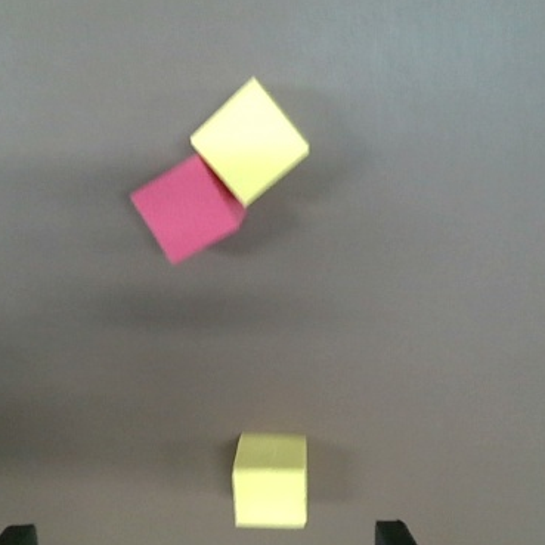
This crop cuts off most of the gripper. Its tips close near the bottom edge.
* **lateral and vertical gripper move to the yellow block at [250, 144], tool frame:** right 16 mm; up 157 mm
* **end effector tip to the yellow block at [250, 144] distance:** 297 mm
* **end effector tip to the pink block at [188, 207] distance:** 296 mm
